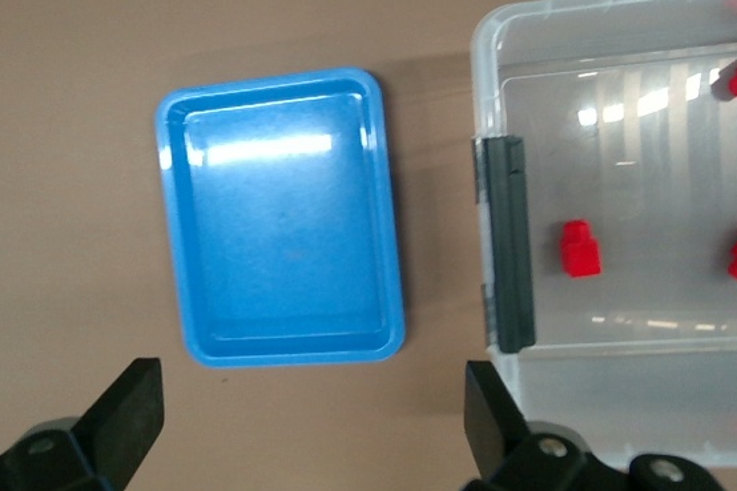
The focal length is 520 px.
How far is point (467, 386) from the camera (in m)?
0.148
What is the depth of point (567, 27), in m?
0.437
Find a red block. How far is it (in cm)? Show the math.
Pixel: (579, 249)
Edges: (577, 220), (582, 275)
Size in pixels = √((582 - 577)² + (275 - 220)²) = 55 px
Physical size ≈ 5.8 cm
Depth = focal length · physical size / size in pixels = 520 · 5.8 / 55 = 54.8 cm
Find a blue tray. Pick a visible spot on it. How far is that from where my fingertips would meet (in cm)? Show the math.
Where the fingertips would meet: at (313, 390), depth ≈ 16.4 cm
Blue tray: at (276, 169), depth ≈ 61.0 cm
Forward = object depth - fingertip depth = 61.0 - 16.4 = 44.6 cm
Right of the fingertips ≈ -7.2 cm
Down from the fingertips ≈ -9.3 cm
Total distance = √(forward² + right² + down²) = √(44.6² + (-7.2)² + (-9.3)²) = 46.1 cm
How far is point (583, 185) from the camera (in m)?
0.568
